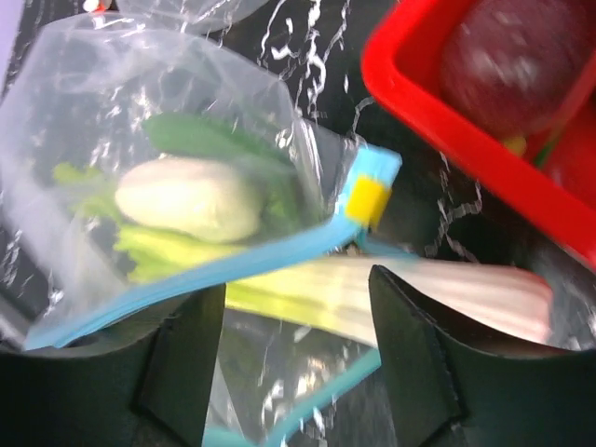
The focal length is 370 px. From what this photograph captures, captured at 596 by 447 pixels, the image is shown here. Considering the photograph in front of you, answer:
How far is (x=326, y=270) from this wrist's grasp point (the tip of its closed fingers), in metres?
0.050

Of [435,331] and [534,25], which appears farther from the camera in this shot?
[534,25]

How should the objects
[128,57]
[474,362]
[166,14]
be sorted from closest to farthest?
[474,362]
[166,14]
[128,57]

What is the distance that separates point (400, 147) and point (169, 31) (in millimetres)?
232

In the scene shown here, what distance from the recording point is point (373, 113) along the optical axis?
0.233 meters

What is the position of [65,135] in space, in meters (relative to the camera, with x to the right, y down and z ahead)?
(-0.243, -0.095, 0.371)

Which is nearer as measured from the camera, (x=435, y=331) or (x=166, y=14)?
(x=435, y=331)

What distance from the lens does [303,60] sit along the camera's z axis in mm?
260

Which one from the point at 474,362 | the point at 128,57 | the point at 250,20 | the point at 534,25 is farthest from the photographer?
the point at 128,57

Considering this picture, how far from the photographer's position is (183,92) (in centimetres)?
30.0

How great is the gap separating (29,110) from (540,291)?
20.03 inches

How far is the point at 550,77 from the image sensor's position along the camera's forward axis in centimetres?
13.2

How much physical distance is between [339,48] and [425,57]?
10.2cm

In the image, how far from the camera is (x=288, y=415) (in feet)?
0.806

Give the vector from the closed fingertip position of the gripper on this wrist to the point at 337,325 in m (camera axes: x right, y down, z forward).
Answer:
(0.021, 0.035, 0.052)

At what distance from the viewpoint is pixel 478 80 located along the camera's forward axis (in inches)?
5.58

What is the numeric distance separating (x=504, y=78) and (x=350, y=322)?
5.27 inches

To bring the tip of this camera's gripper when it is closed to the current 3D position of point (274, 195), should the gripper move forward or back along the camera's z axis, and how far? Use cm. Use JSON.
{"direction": "forward", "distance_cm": 8.8}

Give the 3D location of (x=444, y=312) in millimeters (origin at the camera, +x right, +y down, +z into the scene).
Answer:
(37, 22, 94)

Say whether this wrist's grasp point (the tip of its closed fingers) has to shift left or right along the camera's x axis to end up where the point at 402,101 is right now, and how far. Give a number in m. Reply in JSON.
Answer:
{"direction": "right", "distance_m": 0.042}

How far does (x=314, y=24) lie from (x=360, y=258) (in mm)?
174

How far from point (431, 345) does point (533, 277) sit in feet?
0.438

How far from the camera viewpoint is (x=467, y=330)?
3.23 inches

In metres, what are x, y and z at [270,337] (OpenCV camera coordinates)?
(-0.022, 0.077, 0.256)

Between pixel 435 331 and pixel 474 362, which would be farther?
pixel 435 331

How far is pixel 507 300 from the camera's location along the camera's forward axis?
17.5 cm

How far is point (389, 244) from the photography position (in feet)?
0.731
